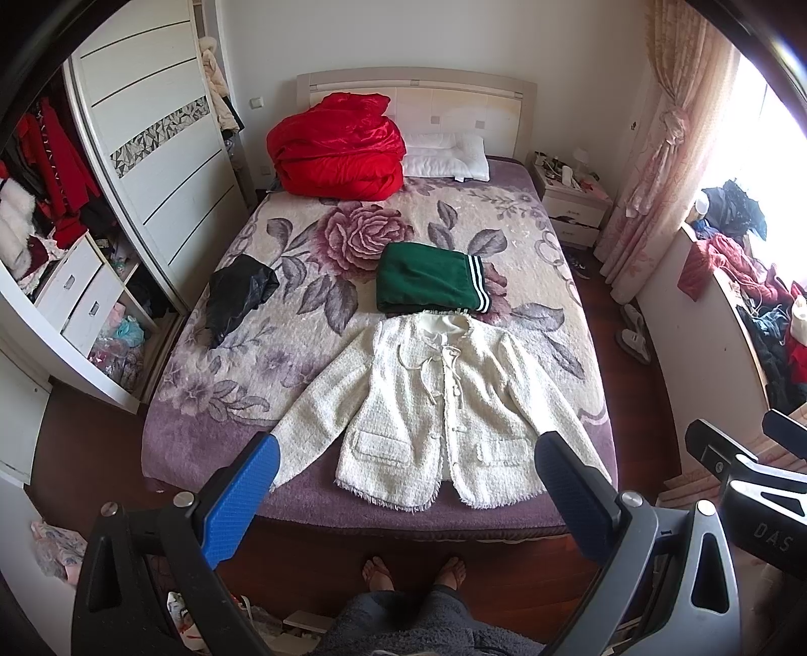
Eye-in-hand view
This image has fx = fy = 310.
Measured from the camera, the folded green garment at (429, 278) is 86.6cm away.
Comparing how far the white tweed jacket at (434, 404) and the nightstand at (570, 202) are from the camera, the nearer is the white tweed jacket.
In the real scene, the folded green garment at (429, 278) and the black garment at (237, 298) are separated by 61.3cm, point to point.
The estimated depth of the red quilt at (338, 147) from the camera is 102.4cm.
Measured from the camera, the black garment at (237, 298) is 88.9cm away.
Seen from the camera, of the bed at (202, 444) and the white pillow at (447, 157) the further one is the white pillow.
